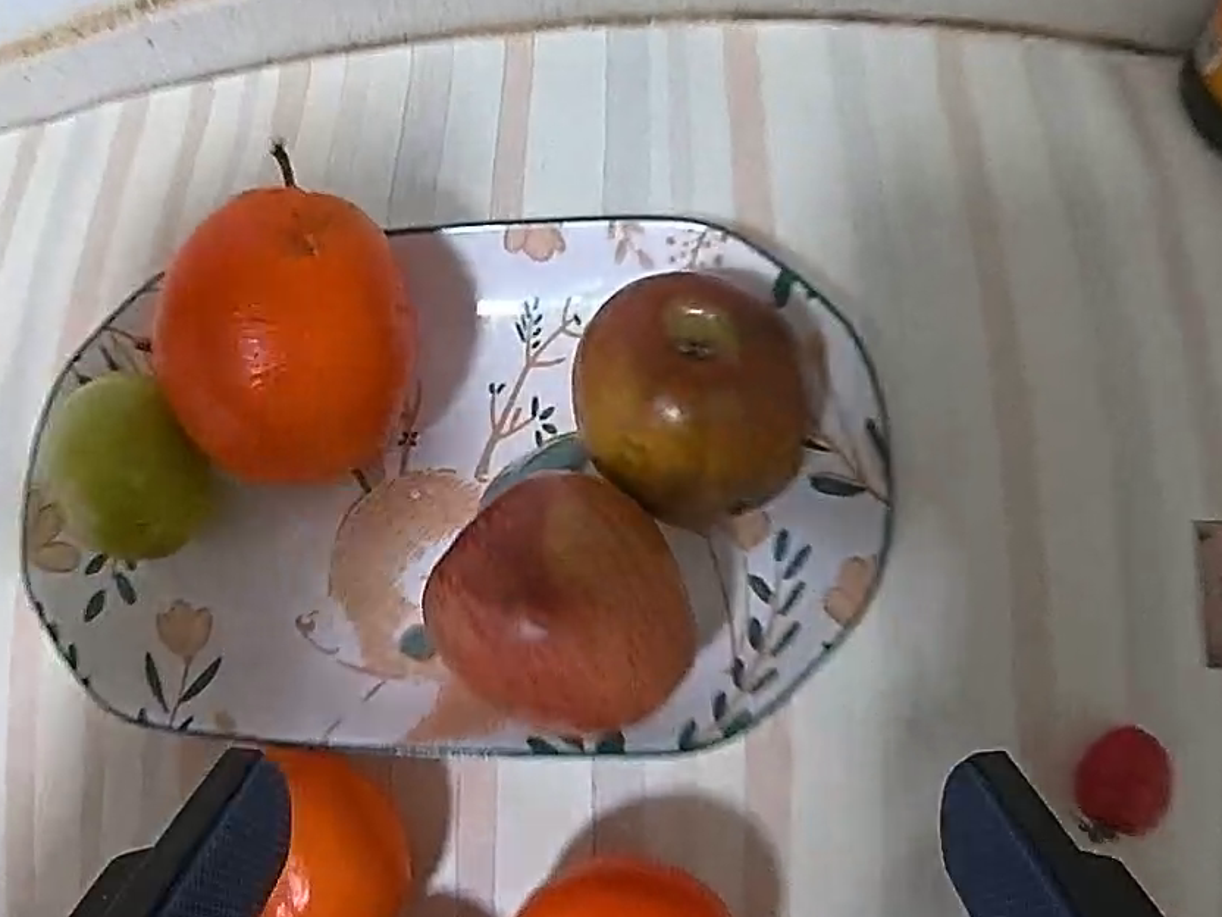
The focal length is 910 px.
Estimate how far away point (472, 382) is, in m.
0.282
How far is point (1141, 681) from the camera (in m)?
0.248
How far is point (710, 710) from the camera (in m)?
0.236
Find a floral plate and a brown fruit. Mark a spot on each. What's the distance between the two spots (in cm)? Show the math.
Floral plate: at (279, 626), depth ≈ 26.8 cm
Brown fruit: at (557, 606), depth ≈ 19.8 cm
Difference across the image ≈ 9.2 cm
Depth difference = 26.8 - 19.8 = 7.0 cm
Distance = √(difference across the image² + depth difference²) = √(9.2² + 7.0²) = 11.6 cm
